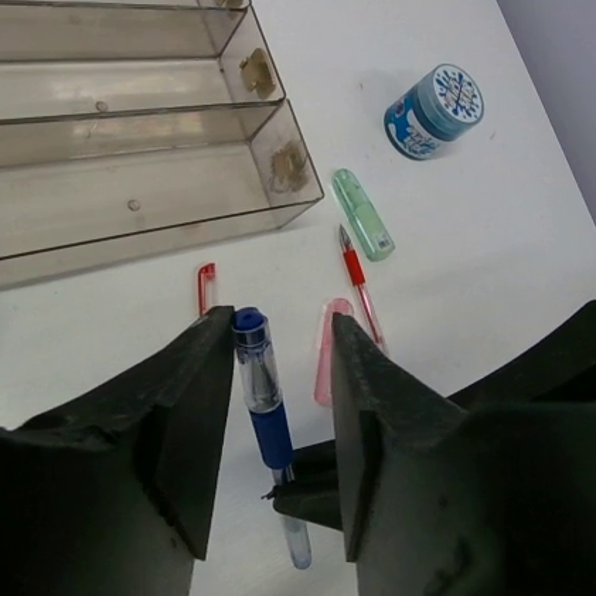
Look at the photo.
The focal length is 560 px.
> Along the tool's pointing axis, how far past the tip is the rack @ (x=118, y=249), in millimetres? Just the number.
143
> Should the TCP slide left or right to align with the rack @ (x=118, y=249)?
left
